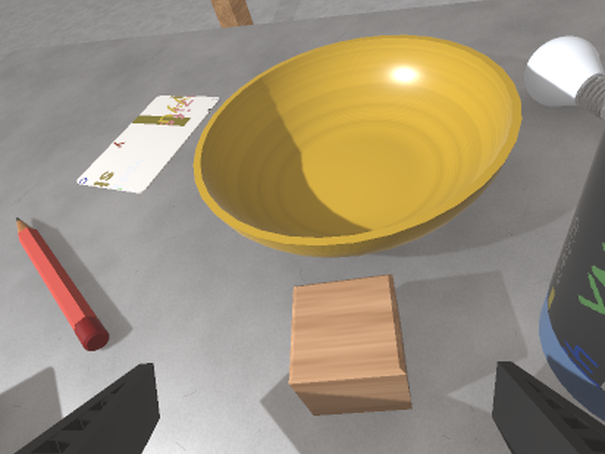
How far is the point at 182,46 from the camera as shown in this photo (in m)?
0.342

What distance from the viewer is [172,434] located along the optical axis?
13.6 cm

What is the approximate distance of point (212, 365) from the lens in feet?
0.487

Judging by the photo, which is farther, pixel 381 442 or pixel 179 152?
pixel 179 152

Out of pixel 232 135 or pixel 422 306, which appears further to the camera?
pixel 232 135

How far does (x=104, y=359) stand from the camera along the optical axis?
0.162 meters

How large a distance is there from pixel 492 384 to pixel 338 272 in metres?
0.065

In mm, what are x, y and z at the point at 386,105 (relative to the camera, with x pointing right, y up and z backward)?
(42, 60, -205)

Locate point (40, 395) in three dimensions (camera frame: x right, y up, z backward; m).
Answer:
(-0.099, -0.064, -0.159)

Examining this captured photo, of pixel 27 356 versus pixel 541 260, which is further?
pixel 27 356

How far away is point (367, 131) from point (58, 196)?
18.0 centimetres

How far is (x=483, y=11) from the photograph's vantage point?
0.259 metres

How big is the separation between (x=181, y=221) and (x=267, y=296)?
6.8 cm

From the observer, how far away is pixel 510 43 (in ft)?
0.752

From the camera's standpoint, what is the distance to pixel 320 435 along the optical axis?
0.404ft

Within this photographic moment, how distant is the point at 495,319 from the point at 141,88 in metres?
0.284

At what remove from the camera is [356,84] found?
211 mm
